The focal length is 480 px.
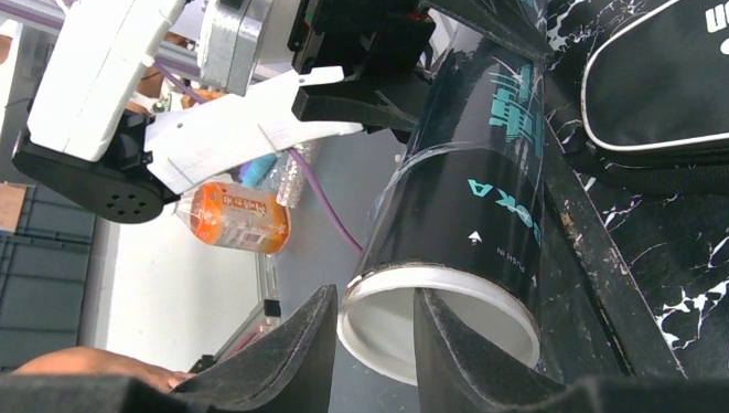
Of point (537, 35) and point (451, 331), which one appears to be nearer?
point (451, 331)

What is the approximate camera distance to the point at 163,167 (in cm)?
43.5

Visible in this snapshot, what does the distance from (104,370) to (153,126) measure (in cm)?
61.9

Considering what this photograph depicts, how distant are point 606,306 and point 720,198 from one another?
0.338ft

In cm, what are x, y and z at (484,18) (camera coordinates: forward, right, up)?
(24.5, 6.1, 9.5)

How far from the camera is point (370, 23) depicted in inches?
10.95

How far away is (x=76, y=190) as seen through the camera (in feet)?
1.367

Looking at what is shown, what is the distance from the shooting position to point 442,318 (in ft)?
0.354

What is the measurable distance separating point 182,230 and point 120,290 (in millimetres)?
448

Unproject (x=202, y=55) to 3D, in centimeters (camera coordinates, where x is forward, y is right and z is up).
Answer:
(23.5, -7.8, 7.2)

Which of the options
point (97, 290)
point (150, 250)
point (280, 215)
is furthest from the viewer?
point (150, 250)

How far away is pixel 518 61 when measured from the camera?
243 millimetres

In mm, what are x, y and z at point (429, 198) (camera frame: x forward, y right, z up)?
(163, 22, 3)

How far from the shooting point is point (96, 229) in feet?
7.605

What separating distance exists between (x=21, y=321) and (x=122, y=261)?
1.594ft

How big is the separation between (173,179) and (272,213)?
1.148 feet

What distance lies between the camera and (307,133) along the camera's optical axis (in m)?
0.443

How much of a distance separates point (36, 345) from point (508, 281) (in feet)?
7.416

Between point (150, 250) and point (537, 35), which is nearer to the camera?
point (537, 35)

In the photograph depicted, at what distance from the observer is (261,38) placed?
23.8 centimetres

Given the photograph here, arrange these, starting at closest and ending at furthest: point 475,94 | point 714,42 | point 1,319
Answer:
point 475,94, point 714,42, point 1,319

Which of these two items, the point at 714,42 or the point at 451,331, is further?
the point at 714,42

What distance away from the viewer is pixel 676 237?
0.995ft
